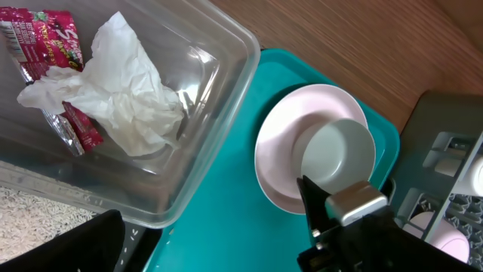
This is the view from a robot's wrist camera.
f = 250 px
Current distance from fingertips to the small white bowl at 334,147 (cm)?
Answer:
about 30.9 cm
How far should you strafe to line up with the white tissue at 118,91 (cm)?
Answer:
12.2 cm to the left
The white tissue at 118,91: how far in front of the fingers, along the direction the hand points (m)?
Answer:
about 0.165 m
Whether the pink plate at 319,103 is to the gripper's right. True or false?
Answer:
true
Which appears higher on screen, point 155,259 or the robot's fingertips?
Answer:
the robot's fingertips
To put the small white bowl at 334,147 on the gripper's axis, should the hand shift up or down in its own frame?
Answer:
down
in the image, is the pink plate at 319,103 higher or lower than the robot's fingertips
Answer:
higher
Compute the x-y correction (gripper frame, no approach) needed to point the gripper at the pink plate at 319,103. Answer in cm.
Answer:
10.8 cm to the right, 3.6 cm down
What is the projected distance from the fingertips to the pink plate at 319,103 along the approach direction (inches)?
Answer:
about 10.1 in
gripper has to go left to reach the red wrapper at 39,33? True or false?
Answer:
true
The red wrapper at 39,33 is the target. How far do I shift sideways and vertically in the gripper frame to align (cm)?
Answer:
18.3 cm to the left, 5.9 cm up
